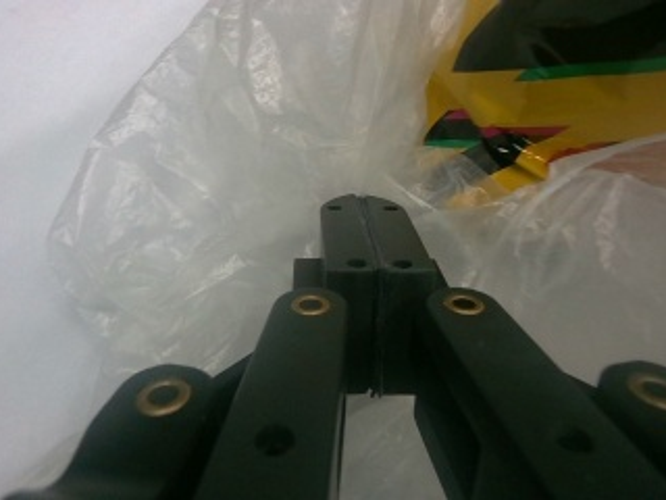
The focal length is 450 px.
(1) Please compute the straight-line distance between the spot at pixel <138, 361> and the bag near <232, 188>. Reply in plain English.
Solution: The real-world distance between the spot at pixel <138, 361> and the bag near <232, 188> is approximately 5.1 cm.
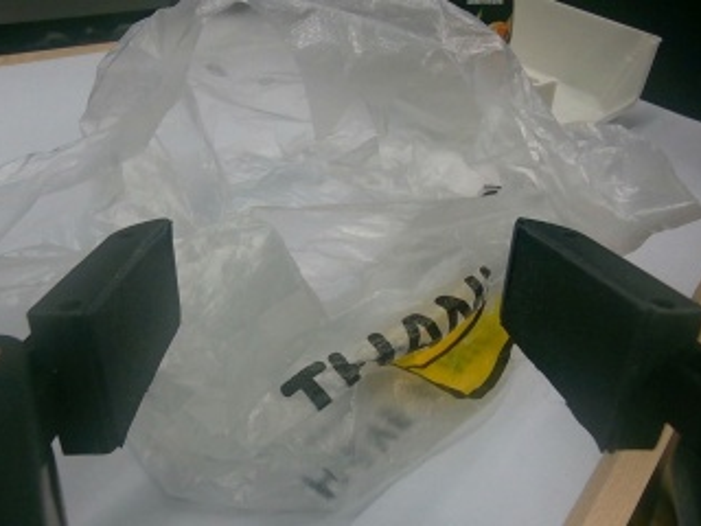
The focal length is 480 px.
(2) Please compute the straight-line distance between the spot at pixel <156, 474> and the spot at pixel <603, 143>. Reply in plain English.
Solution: The real-world distance between the spot at pixel <156, 474> and the spot at pixel <603, 143> is approximately 24.5 cm.
